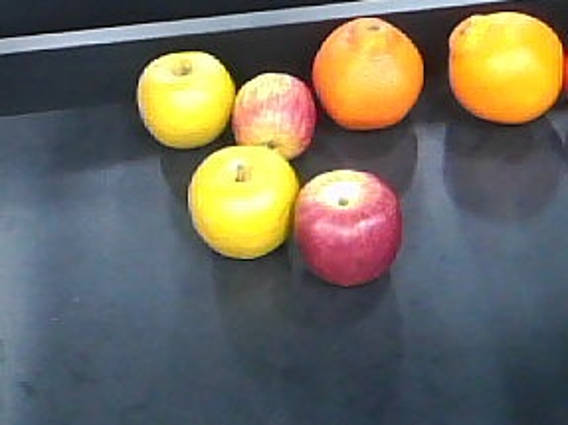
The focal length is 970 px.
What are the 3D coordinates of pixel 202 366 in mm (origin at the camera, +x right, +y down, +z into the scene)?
(-52, 100, 657)

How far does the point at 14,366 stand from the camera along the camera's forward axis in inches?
23.08

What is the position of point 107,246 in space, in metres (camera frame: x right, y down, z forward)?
(-0.130, 0.025, 0.736)

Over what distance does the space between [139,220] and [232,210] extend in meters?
0.105

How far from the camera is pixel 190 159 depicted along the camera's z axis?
0.797 meters

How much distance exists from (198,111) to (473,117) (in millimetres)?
230

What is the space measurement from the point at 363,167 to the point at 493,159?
0.339 ft

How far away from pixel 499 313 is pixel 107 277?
27.5 centimetres

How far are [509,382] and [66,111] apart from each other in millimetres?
441

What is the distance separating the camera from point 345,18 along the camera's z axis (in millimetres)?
808

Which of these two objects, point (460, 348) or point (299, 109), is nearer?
point (460, 348)

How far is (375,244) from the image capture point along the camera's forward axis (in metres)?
0.659

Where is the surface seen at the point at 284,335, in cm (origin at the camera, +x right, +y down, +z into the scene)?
(0.0, 8.1, 67.1)

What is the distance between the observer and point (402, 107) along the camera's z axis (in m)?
0.778

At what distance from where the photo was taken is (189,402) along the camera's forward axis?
639 mm

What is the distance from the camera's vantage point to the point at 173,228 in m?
0.744

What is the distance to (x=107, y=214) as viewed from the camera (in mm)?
758

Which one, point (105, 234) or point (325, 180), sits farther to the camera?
point (105, 234)

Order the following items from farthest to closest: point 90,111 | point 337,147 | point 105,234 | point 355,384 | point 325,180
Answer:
point 90,111 → point 337,147 → point 105,234 → point 325,180 → point 355,384

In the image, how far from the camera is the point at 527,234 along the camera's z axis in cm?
71.8

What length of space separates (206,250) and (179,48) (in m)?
0.191

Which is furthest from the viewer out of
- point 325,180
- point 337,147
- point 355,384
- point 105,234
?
point 337,147

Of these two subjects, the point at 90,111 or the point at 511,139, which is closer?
the point at 511,139
